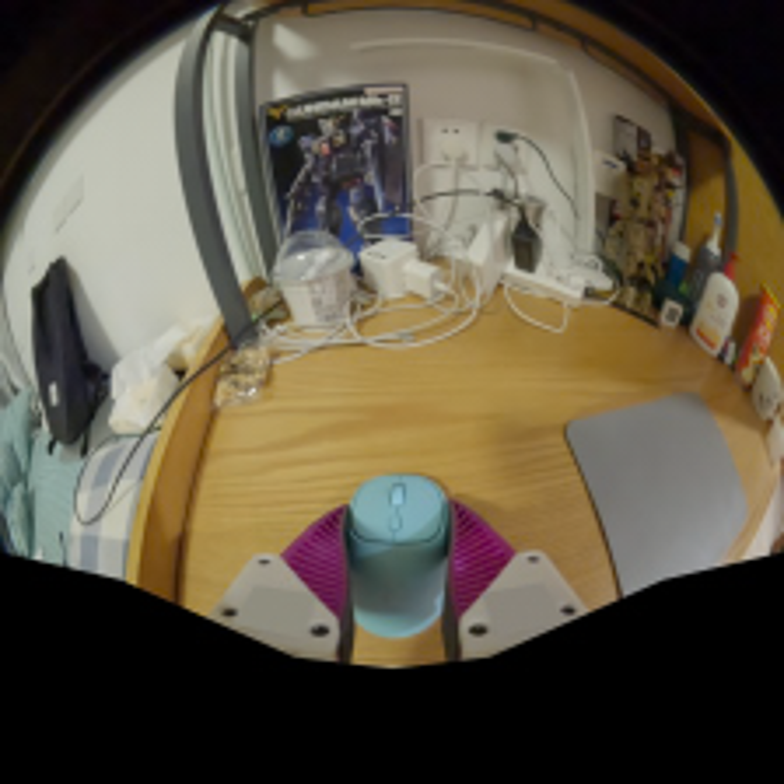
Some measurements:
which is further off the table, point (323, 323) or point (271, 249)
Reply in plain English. Point (271, 249) is higher.
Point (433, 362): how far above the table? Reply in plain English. It's 0 millimeters up.
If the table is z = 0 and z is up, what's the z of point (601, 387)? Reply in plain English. It's 0 millimeters up.
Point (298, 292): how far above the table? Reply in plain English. It's 60 millimeters up.
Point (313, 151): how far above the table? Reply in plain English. Its height is 210 millimeters.
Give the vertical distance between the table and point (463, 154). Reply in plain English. It's 188 millimeters up.
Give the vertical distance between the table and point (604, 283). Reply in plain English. It's 16 millimeters up.
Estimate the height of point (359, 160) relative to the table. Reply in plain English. It's 185 millimeters up.
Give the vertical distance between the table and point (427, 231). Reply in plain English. It's 50 millimeters up.
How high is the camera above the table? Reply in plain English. The camera is at 208 millimeters.
